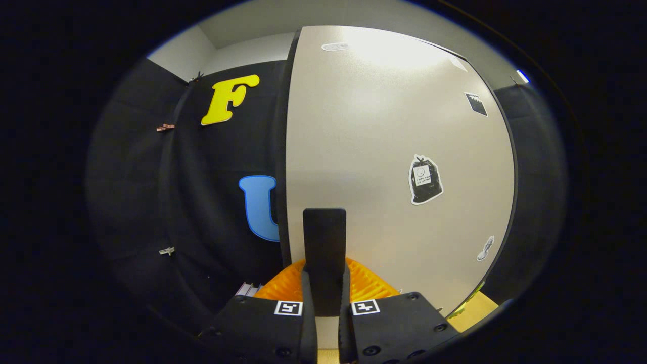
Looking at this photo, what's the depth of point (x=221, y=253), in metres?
It's roughly 0.646 m from the lens.
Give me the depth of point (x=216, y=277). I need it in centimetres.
It's about 62.7 cm away.
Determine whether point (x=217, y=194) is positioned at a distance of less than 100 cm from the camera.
yes
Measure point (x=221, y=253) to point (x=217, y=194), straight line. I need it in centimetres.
About 33.9 cm apart.
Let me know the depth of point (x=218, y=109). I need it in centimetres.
Approximately 57.6 cm.
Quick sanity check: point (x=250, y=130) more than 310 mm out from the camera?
yes
